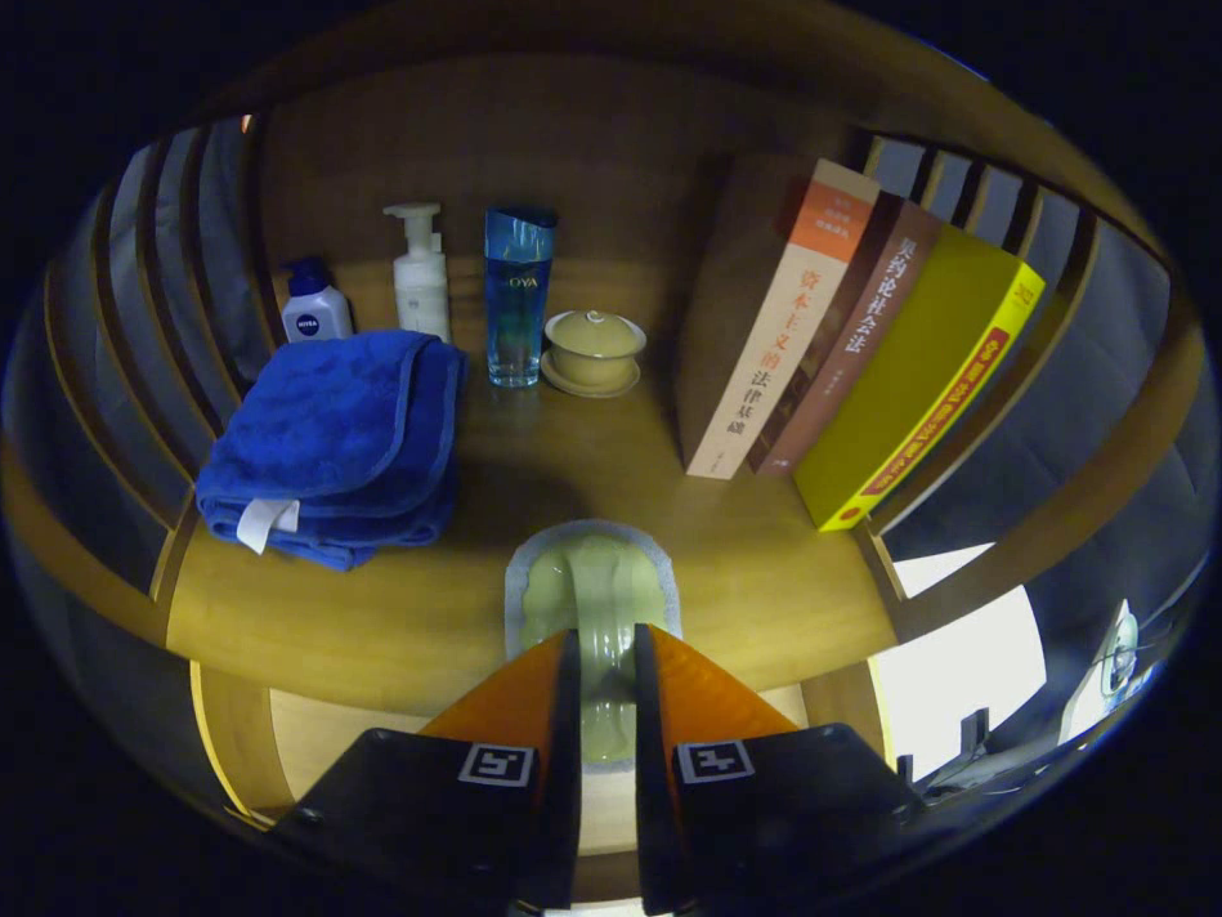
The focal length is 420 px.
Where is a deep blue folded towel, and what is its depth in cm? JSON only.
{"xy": [335, 442], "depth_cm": 20.1}
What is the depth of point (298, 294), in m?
0.248
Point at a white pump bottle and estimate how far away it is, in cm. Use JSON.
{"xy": [420, 277], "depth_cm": 26.9}
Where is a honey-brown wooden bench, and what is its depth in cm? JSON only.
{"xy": [385, 608], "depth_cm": 20.4}
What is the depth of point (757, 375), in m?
0.235
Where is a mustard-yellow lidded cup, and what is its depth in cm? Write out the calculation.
Pixel: (592, 347)
Endpoints: (547, 346), (636, 361)
Size in the image = √((636 − 547)² + (361 − 346)²) = 90 px
Real size ≈ 7.0 cm
Depth = focal length × real size ÷ size in the image = 420 × 7.0 ÷ 90 = 32.7 cm
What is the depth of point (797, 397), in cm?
26.3
